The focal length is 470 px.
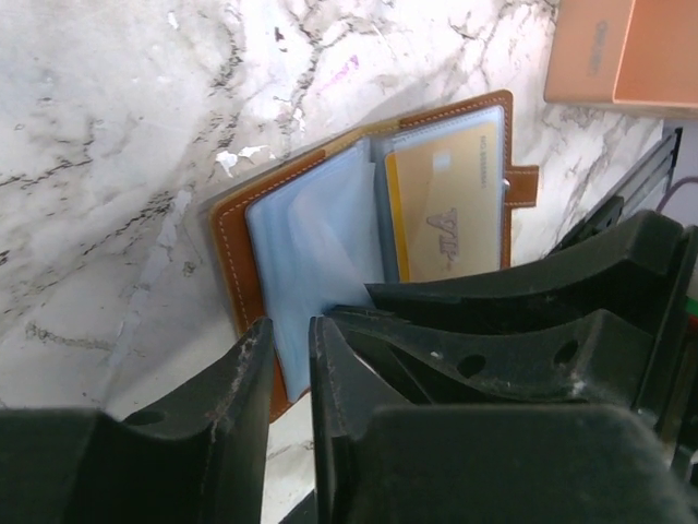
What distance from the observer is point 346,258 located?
195mm

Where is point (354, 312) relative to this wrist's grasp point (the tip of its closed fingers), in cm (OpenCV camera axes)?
(1.9, 0.0, 4.2)

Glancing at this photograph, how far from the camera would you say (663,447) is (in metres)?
0.101

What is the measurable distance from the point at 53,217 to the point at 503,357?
12.7cm

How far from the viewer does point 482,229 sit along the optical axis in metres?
0.237

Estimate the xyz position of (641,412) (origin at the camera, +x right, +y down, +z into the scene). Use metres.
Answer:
(0.059, 0.030, 0.098)

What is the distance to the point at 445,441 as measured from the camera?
33mm

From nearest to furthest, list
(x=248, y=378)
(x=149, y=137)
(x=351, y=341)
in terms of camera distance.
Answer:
(x=248, y=378) < (x=149, y=137) < (x=351, y=341)

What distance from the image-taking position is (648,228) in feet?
0.406

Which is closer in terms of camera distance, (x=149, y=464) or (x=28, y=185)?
(x=149, y=464)

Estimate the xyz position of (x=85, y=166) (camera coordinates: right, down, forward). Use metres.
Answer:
(-0.072, -0.026, 0.123)

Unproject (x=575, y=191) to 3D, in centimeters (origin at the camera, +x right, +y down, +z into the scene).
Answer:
(19.8, -6.2, 42.7)

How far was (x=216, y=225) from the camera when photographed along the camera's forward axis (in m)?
0.152

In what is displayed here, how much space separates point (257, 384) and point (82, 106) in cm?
8.8

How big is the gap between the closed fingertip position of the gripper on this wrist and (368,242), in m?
0.072

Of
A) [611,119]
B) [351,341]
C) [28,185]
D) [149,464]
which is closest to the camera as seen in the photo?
[149,464]

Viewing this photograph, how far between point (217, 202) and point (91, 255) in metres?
0.043

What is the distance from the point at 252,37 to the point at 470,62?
0.464ft

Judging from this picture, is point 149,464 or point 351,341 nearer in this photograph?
point 149,464

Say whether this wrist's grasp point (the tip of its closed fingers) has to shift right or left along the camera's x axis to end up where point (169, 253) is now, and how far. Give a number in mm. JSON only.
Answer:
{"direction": "left", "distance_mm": 41}

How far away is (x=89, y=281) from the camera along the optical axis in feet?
0.432

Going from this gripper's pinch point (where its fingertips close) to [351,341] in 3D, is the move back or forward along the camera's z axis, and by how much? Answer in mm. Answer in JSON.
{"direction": "forward", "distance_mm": 38}

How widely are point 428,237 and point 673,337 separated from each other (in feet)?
0.412

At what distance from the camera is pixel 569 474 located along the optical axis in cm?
3.2

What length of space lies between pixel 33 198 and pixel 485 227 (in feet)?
0.628

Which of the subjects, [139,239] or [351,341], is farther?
[351,341]

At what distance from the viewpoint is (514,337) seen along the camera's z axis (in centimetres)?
13.4
